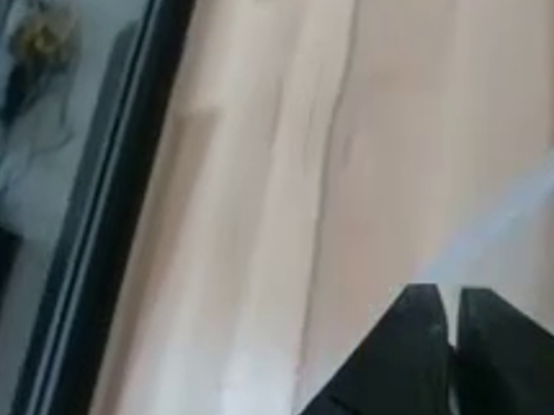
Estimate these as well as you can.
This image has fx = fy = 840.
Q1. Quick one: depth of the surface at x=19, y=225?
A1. 273.4 cm.

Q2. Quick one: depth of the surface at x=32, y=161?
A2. 281.8 cm.

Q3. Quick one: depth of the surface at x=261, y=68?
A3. 37.4 cm.

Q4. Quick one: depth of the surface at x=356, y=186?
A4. 30.1 cm.

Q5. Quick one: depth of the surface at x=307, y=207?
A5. 31.8 cm.

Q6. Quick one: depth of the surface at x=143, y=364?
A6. 36.7 cm.

